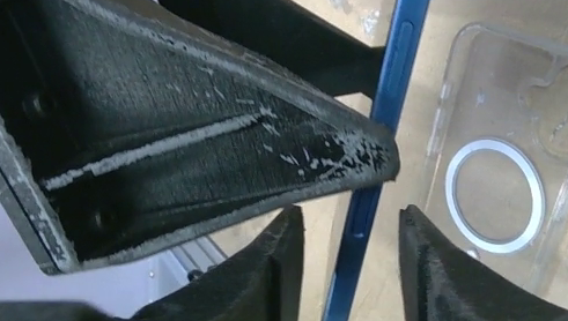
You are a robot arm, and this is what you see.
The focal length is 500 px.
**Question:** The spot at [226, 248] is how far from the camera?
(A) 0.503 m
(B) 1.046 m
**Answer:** A

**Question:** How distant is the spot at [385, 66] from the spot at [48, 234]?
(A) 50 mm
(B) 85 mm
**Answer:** B

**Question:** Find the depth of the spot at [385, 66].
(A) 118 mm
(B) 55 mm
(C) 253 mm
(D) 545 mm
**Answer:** A

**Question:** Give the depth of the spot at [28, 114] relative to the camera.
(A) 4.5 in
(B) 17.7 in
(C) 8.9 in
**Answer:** A

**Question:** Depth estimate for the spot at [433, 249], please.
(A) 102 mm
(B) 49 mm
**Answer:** A

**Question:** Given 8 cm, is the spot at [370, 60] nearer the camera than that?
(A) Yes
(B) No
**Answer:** B

